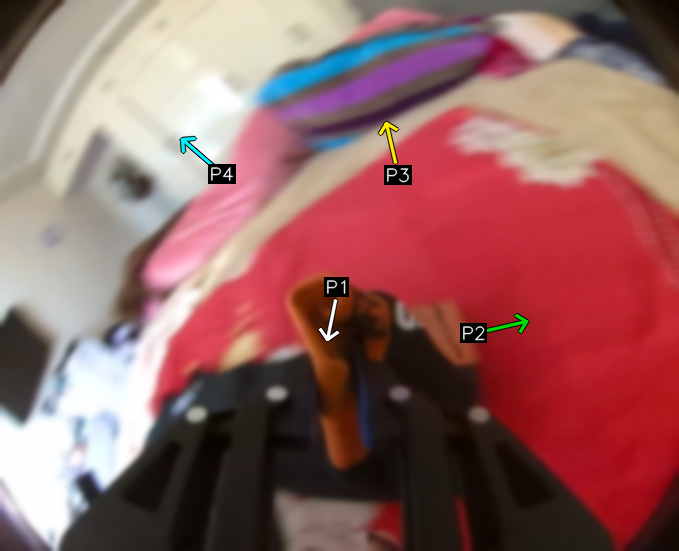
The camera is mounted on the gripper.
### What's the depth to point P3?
It's 53.3 cm away.

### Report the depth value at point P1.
Around 9.8 cm.

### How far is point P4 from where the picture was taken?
The camera is 197.1 cm from point P4.

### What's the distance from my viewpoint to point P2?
It's 14.8 cm away.

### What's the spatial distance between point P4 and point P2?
That's roughly 284.3 cm.

